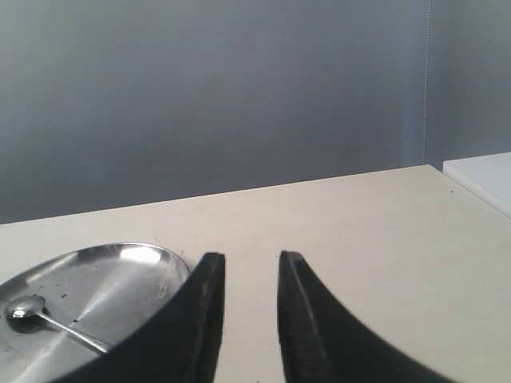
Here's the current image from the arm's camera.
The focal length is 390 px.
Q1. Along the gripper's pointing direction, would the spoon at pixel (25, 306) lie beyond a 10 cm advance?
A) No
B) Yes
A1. B

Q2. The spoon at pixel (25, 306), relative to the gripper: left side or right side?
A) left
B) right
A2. A

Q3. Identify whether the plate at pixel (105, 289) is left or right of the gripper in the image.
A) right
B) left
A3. B

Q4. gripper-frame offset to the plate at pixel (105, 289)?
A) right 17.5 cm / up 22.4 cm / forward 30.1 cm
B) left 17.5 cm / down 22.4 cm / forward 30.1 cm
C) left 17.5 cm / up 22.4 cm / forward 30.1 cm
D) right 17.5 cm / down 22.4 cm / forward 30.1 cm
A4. B

